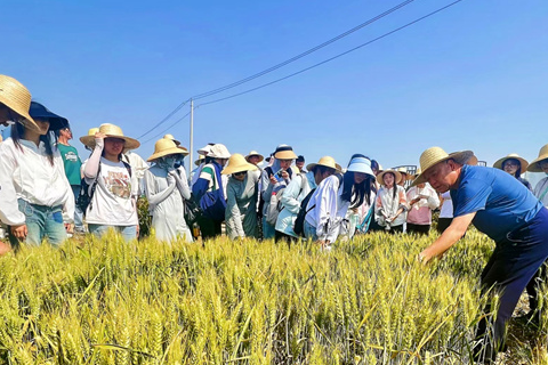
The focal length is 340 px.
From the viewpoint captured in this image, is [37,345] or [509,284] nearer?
[37,345]

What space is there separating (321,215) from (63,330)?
3032 mm

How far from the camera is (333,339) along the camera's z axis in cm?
136

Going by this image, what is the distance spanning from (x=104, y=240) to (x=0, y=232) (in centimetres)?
526

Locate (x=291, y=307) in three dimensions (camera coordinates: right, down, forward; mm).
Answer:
(82, 567, 1532)

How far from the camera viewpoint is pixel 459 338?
4.80 feet

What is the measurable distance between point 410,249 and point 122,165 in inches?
131

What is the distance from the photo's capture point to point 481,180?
243 cm

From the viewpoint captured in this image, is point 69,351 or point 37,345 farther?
point 37,345

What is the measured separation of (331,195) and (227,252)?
1.83 meters

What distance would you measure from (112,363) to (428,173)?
2444 millimetres

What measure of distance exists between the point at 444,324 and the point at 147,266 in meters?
1.75

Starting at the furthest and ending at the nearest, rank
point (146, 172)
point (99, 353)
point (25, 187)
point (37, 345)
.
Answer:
point (146, 172) > point (25, 187) > point (37, 345) > point (99, 353)

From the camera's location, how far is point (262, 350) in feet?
3.76

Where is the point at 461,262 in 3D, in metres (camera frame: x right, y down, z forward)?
(1.80, 0.77, 3.19)

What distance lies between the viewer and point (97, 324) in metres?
1.17

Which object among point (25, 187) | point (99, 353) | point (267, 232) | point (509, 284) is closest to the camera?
point (99, 353)

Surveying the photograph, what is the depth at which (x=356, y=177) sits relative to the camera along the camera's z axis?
4016mm

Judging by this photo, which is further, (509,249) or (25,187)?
(25,187)

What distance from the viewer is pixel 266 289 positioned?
1.66 m

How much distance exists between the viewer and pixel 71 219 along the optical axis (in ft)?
12.0

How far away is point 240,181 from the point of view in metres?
5.68

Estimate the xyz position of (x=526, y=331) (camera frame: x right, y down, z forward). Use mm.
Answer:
(2185, 1288, 2858)
